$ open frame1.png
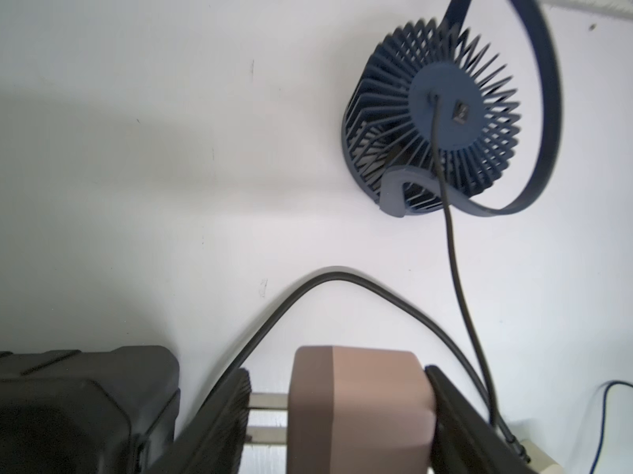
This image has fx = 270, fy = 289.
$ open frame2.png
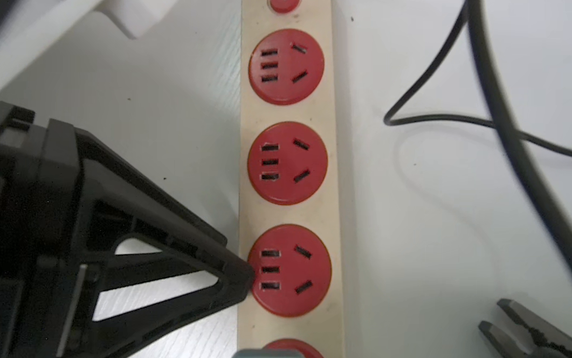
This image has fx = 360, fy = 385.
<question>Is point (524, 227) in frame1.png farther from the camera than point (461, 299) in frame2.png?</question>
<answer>Yes</answer>
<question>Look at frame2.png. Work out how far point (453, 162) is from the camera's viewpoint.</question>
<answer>7.5 in</answer>
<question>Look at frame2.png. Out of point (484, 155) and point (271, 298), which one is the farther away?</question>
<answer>Point (484, 155)</answer>
